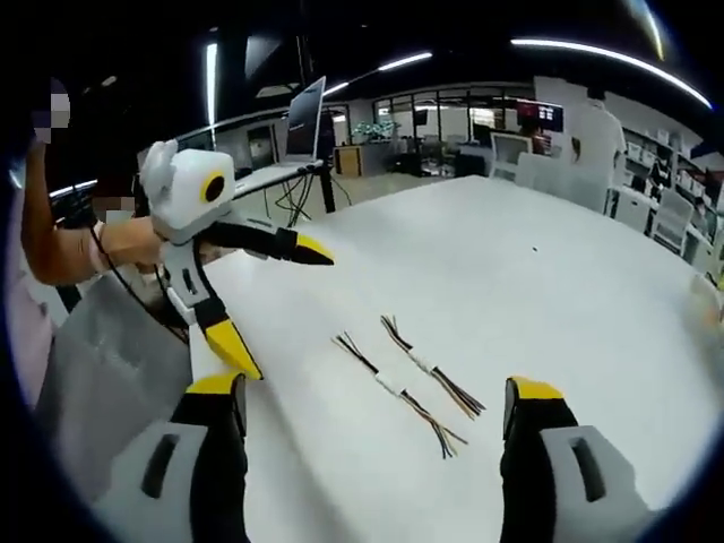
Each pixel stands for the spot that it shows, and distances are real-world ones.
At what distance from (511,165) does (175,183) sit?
8.513ft

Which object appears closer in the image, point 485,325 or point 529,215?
point 485,325

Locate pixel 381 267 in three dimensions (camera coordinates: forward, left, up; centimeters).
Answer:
(39.9, -2.0, 1.3)

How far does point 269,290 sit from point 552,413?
1.300ft

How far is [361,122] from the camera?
5.377m

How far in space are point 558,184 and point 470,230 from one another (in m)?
0.669

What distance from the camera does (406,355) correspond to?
246mm

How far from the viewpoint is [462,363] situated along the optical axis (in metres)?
0.227

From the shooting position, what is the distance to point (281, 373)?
23.6 cm

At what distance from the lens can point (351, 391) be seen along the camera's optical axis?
215 mm

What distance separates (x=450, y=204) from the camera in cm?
65.2

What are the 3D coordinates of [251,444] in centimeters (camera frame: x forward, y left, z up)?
(16.3, 11.2, -16.0)

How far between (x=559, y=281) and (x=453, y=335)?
23.7 cm

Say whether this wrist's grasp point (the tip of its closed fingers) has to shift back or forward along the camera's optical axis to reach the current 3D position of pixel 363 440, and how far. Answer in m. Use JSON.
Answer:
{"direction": "forward", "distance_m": 0.042}

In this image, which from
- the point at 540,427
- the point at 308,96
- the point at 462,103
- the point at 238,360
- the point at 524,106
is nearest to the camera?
the point at 540,427

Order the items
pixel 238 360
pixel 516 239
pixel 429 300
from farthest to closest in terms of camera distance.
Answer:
pixel 516 239 > pixel 429 300 > pixel 238 360

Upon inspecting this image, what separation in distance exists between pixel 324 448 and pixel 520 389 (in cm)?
16.8

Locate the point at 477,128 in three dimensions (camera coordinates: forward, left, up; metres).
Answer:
(3.923, -2.245, 3.056)

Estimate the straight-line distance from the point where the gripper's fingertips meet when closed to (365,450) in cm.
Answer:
10.0

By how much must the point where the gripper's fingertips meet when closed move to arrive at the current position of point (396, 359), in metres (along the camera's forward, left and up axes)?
(0.116, -0.017, -0.035)

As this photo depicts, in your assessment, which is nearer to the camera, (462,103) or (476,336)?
(476,336)

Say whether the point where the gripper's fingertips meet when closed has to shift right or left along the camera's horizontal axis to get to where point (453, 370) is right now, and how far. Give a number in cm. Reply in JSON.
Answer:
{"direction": "right", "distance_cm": 7.4}

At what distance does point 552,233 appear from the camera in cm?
45.7

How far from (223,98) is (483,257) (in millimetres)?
5864

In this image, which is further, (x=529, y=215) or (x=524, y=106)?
(x=524, y=106)

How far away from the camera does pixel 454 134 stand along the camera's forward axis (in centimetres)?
466.3

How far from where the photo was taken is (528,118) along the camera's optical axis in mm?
2066
